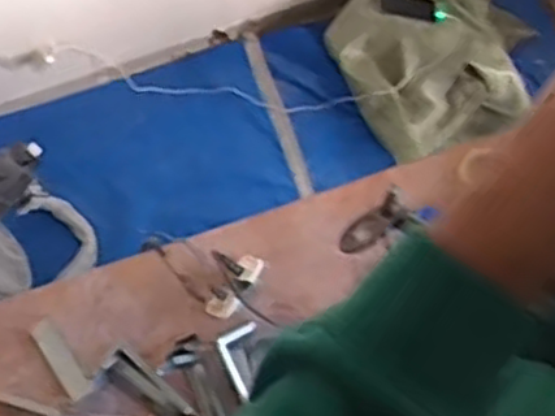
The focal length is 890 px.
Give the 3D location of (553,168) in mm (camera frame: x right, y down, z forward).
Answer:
(90, -14, 299)

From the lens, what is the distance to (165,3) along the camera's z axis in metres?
2.05

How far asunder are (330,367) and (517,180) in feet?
0.29

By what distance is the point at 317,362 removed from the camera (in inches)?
12.34

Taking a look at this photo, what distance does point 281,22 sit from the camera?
2.21 meters

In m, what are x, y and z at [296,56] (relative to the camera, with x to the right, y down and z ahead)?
(0.049, -0.390, 2.255)

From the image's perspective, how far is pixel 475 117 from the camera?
6.991 feet

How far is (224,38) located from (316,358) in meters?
1.95

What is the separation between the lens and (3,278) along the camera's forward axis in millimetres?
1813

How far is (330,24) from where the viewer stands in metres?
2.23

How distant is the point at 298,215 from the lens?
152.7 centimetres

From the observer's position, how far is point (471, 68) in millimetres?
2130

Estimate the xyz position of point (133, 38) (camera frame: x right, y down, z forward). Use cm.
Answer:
(-34.6, -40.7, 208.1)

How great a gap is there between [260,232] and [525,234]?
1.22 m

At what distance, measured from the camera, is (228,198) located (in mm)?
2217
